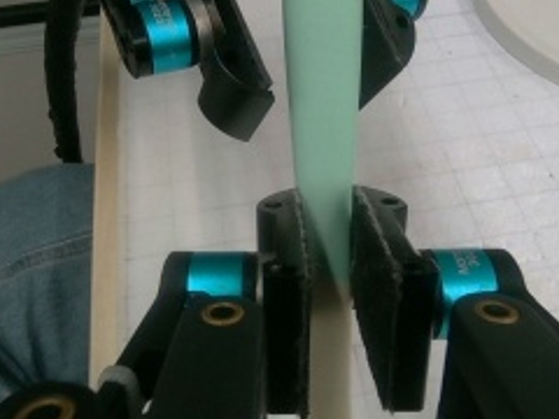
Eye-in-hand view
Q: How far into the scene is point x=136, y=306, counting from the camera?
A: I'd say 22.6 centimeters.
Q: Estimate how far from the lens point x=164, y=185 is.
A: 26.0 centimeters or so.
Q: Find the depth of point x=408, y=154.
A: Roughly 26.3 centimeters.
